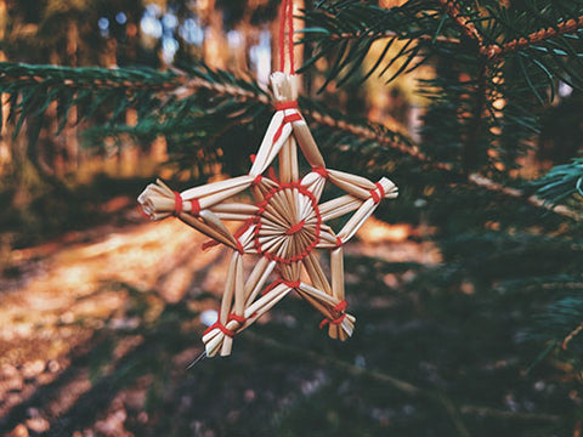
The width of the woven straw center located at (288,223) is 2.0 cm.
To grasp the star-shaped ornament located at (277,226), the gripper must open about 8.8 cm.
